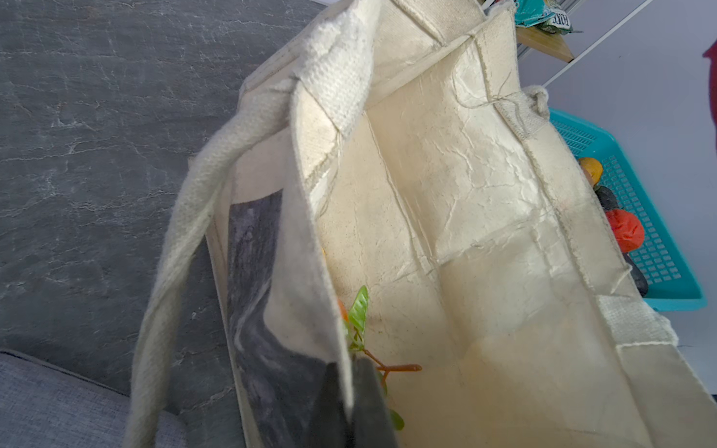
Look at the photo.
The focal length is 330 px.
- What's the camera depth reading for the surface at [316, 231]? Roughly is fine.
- roughly 8 cm
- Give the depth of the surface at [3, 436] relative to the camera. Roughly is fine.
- roughly 20 cm
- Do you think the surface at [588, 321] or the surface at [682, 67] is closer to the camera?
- the surface at [588, 321]
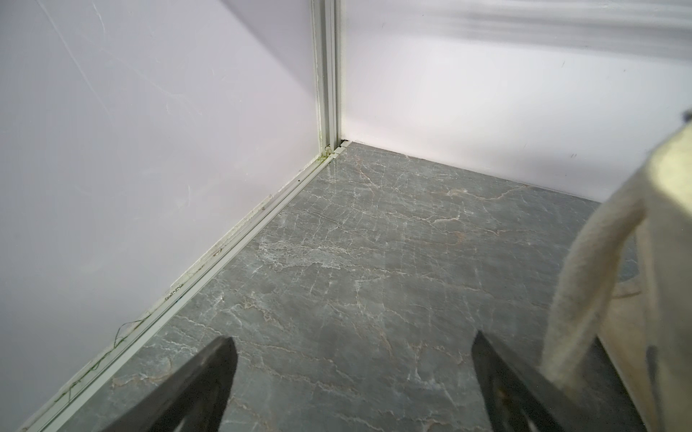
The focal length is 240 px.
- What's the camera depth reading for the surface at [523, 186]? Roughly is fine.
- roughly 37 cm
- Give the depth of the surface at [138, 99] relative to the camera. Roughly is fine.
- roughly 20 cm
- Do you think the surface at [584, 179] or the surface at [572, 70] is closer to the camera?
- the surface at [572, 70]
